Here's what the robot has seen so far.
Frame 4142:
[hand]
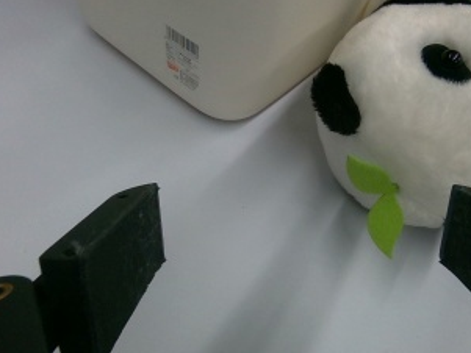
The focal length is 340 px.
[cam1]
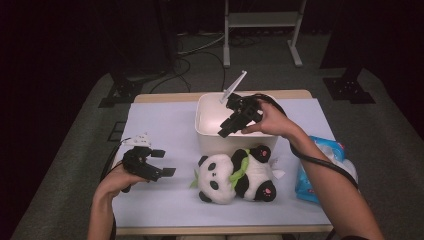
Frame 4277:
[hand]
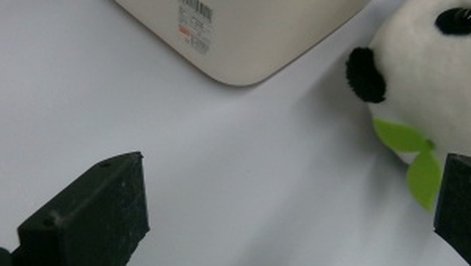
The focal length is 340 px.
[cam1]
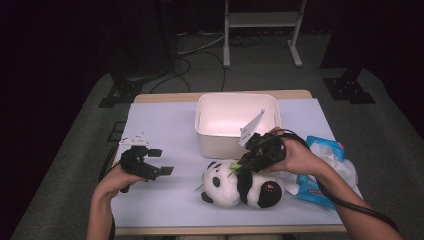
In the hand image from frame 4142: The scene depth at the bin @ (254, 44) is 17.8 cm.
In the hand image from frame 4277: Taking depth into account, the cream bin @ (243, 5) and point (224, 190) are 10.3 cm apart.
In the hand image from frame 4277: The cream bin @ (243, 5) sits 18.2 cm from the camera.
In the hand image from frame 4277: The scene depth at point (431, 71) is 16.0 cm.
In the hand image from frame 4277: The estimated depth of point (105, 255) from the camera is 7.6 cm.
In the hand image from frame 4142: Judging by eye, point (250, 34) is 17.3 cm from the camera.
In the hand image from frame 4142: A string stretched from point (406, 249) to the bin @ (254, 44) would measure 15.6 cm.
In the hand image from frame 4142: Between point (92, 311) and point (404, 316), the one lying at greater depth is point (404, 316).
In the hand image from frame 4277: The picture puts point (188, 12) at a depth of 21.0 cm.
